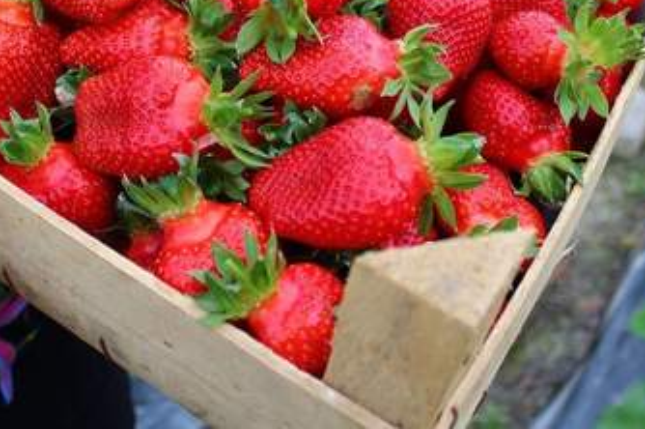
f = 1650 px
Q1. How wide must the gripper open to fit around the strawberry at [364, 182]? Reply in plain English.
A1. Roughly 4.0 cm.

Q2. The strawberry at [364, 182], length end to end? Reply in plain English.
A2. I'd guess 7.0 cm.

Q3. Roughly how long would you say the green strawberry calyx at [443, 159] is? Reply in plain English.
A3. It's about 4.1 cm long.

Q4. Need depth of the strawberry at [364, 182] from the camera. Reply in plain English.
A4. I'd estimate 49.2 cm.

